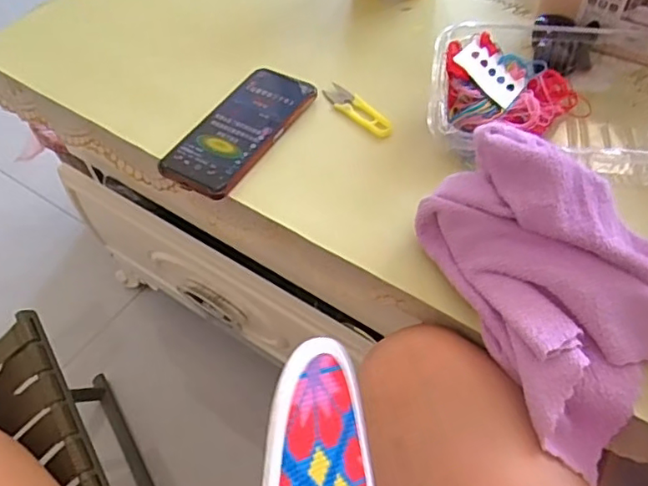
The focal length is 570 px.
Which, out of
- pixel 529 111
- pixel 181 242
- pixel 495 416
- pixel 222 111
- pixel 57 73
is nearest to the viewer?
pixel 495 416

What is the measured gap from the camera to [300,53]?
2.063 feet

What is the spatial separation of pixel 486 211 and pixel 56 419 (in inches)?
19.94

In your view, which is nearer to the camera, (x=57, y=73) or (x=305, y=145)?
(x=305, y=145)

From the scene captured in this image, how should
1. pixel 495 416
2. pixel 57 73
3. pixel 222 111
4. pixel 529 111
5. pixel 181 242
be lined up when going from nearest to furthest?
pixel 495 416
pixel 529 111
pixel 222 111
pixel 57 73
pixel 181 242

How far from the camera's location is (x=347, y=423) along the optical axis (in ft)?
0.890

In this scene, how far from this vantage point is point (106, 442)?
0.925 meters

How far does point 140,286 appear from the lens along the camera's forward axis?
1037mm

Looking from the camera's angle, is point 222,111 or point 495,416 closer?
point 495,416

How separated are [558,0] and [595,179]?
0.928ft

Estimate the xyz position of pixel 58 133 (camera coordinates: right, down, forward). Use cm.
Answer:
(-30.0, -12.4, 64.4)

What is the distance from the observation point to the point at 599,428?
38.3 cm

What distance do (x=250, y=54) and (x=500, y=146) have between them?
342 millimetres

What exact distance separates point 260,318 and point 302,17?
0.366 metres

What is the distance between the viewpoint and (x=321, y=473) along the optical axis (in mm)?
247

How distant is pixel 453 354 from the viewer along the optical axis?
15.63 inches

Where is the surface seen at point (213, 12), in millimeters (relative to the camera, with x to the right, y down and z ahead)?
(-134, -280, 692)

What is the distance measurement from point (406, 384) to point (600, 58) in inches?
16.15

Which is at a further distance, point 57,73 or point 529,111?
point 57,73

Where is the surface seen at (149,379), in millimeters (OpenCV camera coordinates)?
(-327, 255, 1066)

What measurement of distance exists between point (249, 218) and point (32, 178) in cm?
104.4

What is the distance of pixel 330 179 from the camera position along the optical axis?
0.515 m

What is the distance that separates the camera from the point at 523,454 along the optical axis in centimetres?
35.9
